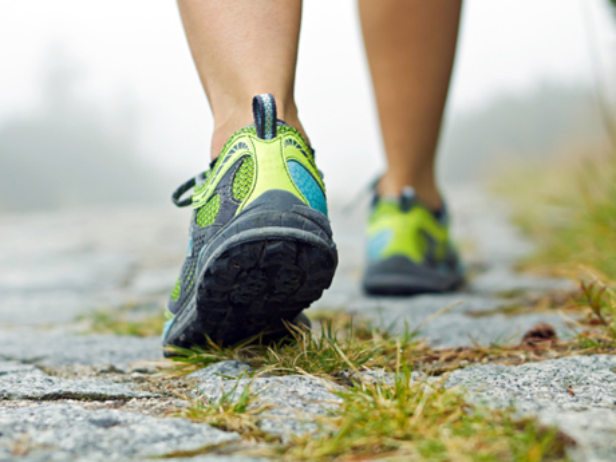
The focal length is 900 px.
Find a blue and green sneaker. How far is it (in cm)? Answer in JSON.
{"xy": [253, 239], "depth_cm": 45.5}
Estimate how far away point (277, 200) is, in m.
0.47
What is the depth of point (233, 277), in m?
0.46
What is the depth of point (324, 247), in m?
0.46
